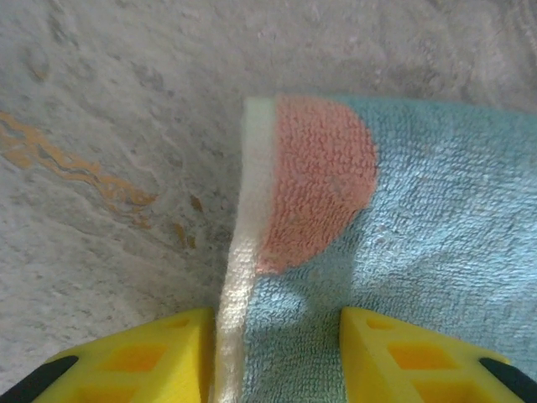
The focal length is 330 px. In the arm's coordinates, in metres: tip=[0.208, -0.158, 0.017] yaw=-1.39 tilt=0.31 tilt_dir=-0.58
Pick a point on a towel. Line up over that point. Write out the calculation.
Towel: pixel (392, 207)
Where the gripper would land: (277, 325)
Offset right in the picture ≈ 0.031 m
Offset up in the picture ≈ 0.034 m
Picture right, in the arm's axes = (cos(yaw), sin(yaw)) = (cos(-1.39), sin(-1.39)) = (0.180, -0.984)
Picture up, in the arm's axes = (-sin(yaw), cos(yaw)) = (0.984, 0.180)
Move = offset right × picture right + offset up × picture up = 0.031 × (0.180, -0.984) + 0.034 × (0.984, 0.180) = (0.039, -0.024) m
Goal = tip + move = (0.208, -0.158) + (0.039, -0.024) = (0.247, -0.182) m
Length of the move = √(0.039² + (-0.024)²) = 0.046 m
Lined up already (within 0.02 m)? 0.046 ≥ 0.02, so no
